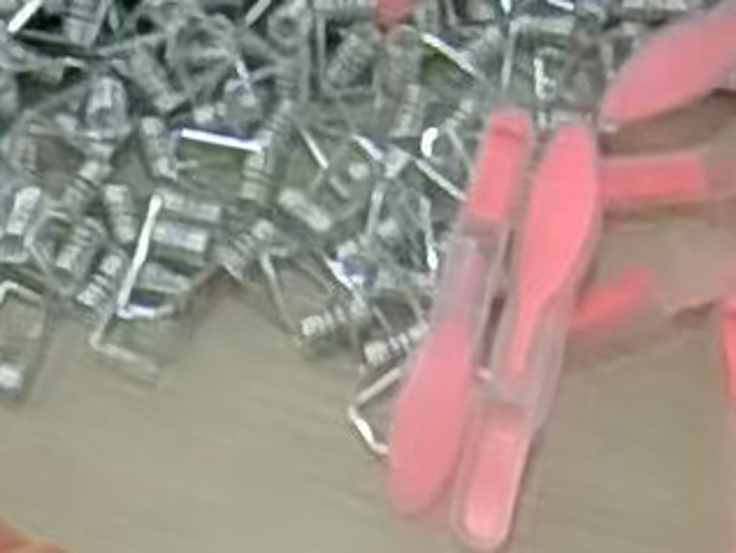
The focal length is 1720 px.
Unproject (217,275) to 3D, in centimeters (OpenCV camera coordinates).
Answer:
(-2.9, 0.0, 33.6)

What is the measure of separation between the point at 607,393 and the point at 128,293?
0.305 ft

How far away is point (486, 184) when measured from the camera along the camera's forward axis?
0.33 metres

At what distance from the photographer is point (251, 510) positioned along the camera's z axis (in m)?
0.32

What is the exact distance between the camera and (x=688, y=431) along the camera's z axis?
1.074 ft

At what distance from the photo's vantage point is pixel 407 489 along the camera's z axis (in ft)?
1.04

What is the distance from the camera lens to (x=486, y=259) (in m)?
0.33

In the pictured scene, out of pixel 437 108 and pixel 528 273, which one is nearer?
pixel 528 273

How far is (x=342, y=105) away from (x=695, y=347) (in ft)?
0.28

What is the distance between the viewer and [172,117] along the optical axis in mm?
351

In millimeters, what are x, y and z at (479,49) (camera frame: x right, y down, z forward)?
(24, -48, 366)

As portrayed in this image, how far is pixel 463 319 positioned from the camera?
32.4 cm

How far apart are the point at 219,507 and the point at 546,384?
6.4 centimetres

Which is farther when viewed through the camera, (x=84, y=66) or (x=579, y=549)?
(x=84, y=66)

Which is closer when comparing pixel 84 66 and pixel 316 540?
pixel 316 540

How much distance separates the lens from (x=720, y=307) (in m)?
0.34

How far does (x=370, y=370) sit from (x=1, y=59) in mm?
98

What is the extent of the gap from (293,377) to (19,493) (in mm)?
56

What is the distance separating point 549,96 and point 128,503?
122 millimetres

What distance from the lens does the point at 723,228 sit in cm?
34.0

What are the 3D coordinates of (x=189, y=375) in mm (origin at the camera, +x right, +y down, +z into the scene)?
(-34, 19, 329)
